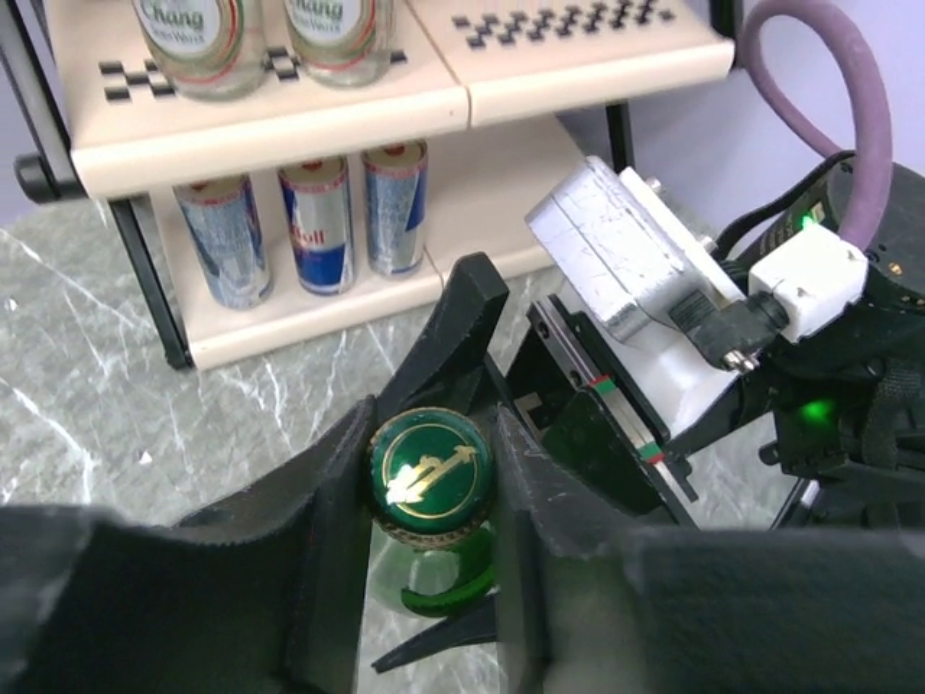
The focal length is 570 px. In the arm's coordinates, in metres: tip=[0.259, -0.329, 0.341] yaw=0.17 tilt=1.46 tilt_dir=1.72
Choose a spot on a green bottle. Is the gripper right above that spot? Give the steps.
Green bottle: at (431, 466)
Going straight down, the gripper lands at: (388, 609)
Offset right in the picture ≈ -0.004 m
Offset up in the picture ≈ -0.022 m (as if seen from straight overhead; perspective puts the point's pixel above the landing spot)
Picture right, in the arm's axes = (cos(yaw), sin(yaw)) = (cos(0.17), sin(0.17)) = (0.986, 0.169)
Picture up, in the arm's axes = (-sin(yaw), cos(yaw)) = (-0.169, 0.986)
Move = offset right * picture right + offset up * picture up = -0.004 * (0.986, 0.169) + (-0.022) * (-0.169, 0.986) = (0.000, -0.022) m
Goal = tip + move = (0.259, -0.329) + (0.000, -0.022) = (0.259, -0.351) m
Length of the move = sqrt(0.000^2 + (-0.022)^2) = 0.022 m
Lined up (within 0.02 m)? 0.022 >= 0.02, so no
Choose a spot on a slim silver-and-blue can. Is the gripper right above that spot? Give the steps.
Slim silver-and-blue can: at (220, 210)
Going straight down, the gripper lands at: (388, 609)
Offset right in the picture ≈ -0.142 m
Offset up in the picture ≈ 0.229 m
Picture right, in the arm's axes = (cos(yaw), sin(yaw)) = (cos(0.17), sin(0.17)) = (0.986, 0.169)
Picture up, in the arm's axes = (-sin(yaw), cos(yaw)) = (-0.169, 0.986)
Move = offset right * picture right + offset up * picture up = -0.142 * (0.986, 0.169) + 0.229 * (-0.169, 0.986) = (-0.179, 0.202) m
Goal = tip + move = (0.259, -0.329) + (-0.179, 0.202) = (0.080, -0.127) m
Length of the move = sqrt((-0.179)^2 + 0.202^2) = 0.270 m
Lined up (within 0.02 m)? 0.270 >= 0.02, so no
